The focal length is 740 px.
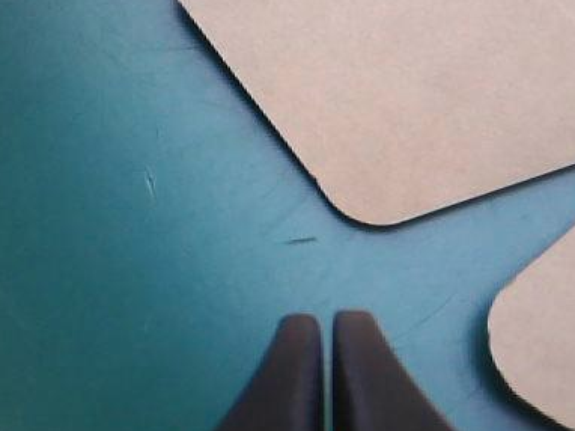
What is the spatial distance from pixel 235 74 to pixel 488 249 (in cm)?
9.7

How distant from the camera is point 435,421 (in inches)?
3.34

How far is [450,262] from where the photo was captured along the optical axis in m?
0.221

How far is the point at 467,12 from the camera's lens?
24.2 cm

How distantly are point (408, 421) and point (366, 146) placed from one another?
154 mm

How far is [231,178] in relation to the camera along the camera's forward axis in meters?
0.232

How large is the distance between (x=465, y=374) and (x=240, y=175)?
0.293 feet

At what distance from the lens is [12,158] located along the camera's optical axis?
0.238 m

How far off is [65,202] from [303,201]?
0.073 meters

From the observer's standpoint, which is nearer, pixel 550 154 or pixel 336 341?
pixel 336 341

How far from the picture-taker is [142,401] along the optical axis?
21.7 centimetres

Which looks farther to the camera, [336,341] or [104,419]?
[104,419]

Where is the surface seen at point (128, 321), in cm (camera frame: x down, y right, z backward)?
(3.1, -4.6, -22.3)

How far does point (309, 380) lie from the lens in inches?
3.75

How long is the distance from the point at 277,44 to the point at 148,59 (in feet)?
0.140

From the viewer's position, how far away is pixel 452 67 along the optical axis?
23.7cm

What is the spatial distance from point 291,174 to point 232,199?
20 millimetres

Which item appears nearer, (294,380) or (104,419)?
(294,380)

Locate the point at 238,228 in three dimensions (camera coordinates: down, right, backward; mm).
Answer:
(4, -15, -228)

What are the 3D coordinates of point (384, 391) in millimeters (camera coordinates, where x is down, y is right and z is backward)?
(21, 12, -91)

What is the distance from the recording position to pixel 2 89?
244 mm
